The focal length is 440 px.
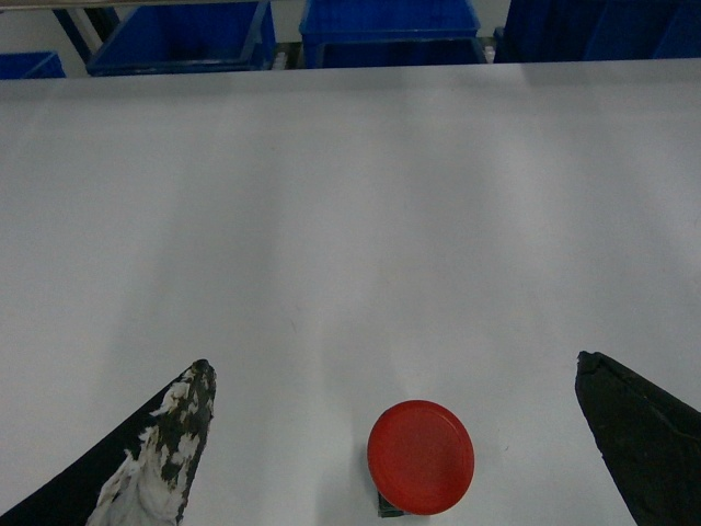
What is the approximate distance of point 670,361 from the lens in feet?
0.829

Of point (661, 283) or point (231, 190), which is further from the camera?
point (231, 190)

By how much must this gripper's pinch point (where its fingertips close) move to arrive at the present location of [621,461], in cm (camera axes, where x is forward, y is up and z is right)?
(-1.1, -1.6, 4.4)

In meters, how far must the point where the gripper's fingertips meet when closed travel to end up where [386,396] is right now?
0.150

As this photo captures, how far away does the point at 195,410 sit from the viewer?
0.286 feet

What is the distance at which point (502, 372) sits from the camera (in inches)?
9.83

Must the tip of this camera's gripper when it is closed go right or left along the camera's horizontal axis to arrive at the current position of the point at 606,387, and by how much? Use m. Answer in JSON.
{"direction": "right", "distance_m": 0.042}

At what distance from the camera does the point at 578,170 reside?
0.340 m

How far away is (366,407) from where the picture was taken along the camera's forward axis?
0.240 metres

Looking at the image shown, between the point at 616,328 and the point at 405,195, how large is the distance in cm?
16.3

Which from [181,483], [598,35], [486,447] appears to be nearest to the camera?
[181,483]

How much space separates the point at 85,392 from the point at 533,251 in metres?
0.289

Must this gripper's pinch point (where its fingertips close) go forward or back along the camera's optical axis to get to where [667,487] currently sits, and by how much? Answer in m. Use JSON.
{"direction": "back", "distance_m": 0.024}

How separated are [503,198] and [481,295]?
8.8 cm

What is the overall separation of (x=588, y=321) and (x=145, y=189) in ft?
1.068

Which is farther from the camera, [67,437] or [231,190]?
[231,190]

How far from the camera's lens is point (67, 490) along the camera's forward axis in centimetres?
6.3

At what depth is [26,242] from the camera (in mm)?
314

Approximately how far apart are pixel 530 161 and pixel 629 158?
79 millimetres

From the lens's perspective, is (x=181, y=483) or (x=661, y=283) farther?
(x=661, y=283)

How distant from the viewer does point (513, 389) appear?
0.244 m

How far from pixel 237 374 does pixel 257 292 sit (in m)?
0.055

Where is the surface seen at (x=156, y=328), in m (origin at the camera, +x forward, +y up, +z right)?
(0.272, -0.035, -0.125)

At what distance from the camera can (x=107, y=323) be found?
0.901 feet

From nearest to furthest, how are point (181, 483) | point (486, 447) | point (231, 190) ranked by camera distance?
point (181, 483), point (486, 447), point (231, 190)

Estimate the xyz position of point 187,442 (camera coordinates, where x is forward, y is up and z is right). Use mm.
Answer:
(84, -33, -33)

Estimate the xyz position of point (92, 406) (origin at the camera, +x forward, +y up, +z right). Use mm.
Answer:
(247, -75, -150)
